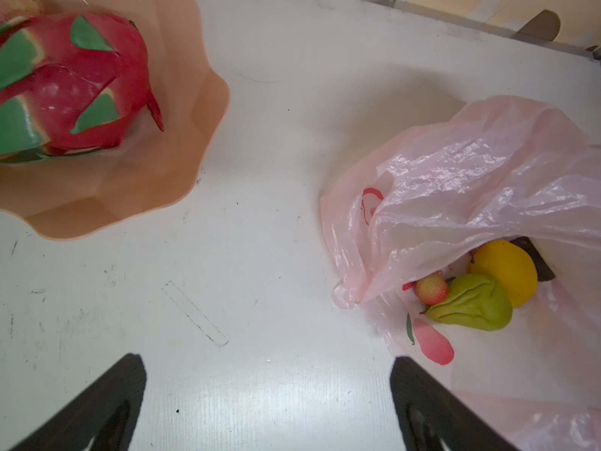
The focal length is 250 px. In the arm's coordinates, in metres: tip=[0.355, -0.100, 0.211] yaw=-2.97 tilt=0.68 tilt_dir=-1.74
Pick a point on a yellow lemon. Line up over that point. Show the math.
Yellow lemon: pixel (503, 271)
Spot straight below the gripper: (218, 307)
Gap right in the image ≈ 0.367 m
Gap up in the image ≈ 0.035 m
Image right, in the arm's axes = (cos(yaw), sin(yaw)) = (cos(-2.97), sin(-2.97)) = (-0.985, -0.171)
Image up, in the arm's axes = (-sin(yaw), cos(yaw)) = (0.171, -0.985)
Move = gap right × image right + gap up × image up = 0.367 × (-0.985, -0.171) + 0.035 × (0.171, -0.985) = (-0.356, -0.097) m
Target = tip + move = (0.355, -0.100) + (-0.356, -0.097) = (-0.001, -0.197) m
Length of the move = √((-0.356)² + (-0.097)²) = 0.369 m
Already lined up (within 0.02 m)? 0.369 ≥ 0.02, so no
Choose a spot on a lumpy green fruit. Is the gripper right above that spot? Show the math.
Lumpy green fruit: pixel (472, 303)
Spot straight below the gripper: (218, 307)
Gap right in the image ≈ 0.311 m
Gap up in the image ≈ -0.002 m
Image right, in the arm's axes = (cos(yaw), sin(yaw)) = (cos(-2.97), sin(-2.97)) = (-0.985, -0.171)
Image up, in the arm's axes = (-sin(yaw), cos(yaw)) = (0.171, -0.985)
Move = gap right × image right + gap up × image up = 0.311 × (-0.985, -0.171) + (-0.002) × (0.171, -0.985) = (-0.307, -0.051) m
Target = tip + move = (0.355, -0.100) + (-0.307, -0.051) = (0.048, -0.151) m
Length of the move = √((-0.307)² + (-0.051)²) = 0.311 m
Lined up (within 0.02 m)? 0.311 ≥ 0.02, so no
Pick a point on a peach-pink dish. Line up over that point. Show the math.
Peach-pink dish: pixel (149, 173)
Spot straight below the gripper: (218, 307)
Gap right in the image ≈ -0.074 m
Gap up in the image ≈ 0.129 m
Image right, in the arm's axes = (cos(yaw), sin(yaw)) = (cos(-2.97), sin(-2.97)) = (-0.985, -0.171)
Image up, in the arm's axes = (-sin(yaw), cos(yaw)) = (0.171, -0.985)
Move = gap right × image right + gap up × image up = -0.074 × (-0.985, -0.171) + 0.129 × (0.171, -0.985) = (0.095, -0.114) m
Target = tip + move = (0.355, -0.100) + (0.095, -0.114) = (0.450, -0.214) m
Length of the move = √(0.095² + (-0.114)²) = 0.148 m
Already lined up (within 0.02 m)? 0.148 ≥ 0.02, so no
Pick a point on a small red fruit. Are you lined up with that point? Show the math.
Small red fruit: pixel (431, 289)
Spot straight below the gripper: (218, 307)
Gap right in the image ≈ 0.265 m
Gap up in the image ≈ 0.015 m
Image right, in the arm's axes = (cos(yaw), sin(yaw)) = (cos(-2.97), sin(-2.97)) = (-0.985, -0.171)
Image up, in the arm's axes = (-sin(yaw), cos(yaw)) = (0.171, -0.985)
Move = gap right × image right + gap up × image up = 0.265 × (-0.985, -0.171) + 0.015 × (0.171, -0.985) = (-0.258, -0.060) m
Target = tip + move = (0.355, -0.100) + (-0.258, -0.060) = (0.097, -0.160) m
Length of the move = √((-0.258)² + (-0.060)²) = 0.265 m
Lined up (within 0.02 m)? 0.265 ≥ 0.02, so no
